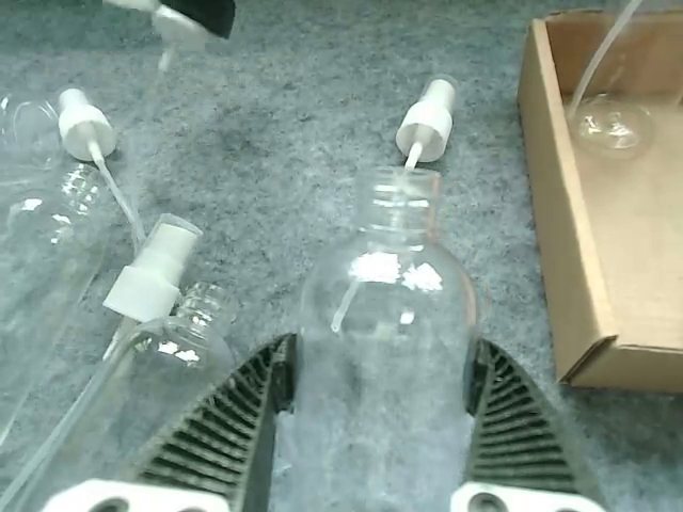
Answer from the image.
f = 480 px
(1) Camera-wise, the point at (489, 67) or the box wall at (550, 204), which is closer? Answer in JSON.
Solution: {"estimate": "box wall at (550, 204)"}
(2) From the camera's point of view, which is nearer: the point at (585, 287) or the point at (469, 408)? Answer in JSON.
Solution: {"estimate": "point at (469, 408)"}
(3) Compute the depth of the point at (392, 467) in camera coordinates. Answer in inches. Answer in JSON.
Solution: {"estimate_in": 4.4}
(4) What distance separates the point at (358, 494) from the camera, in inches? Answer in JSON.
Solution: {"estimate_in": 4.5}
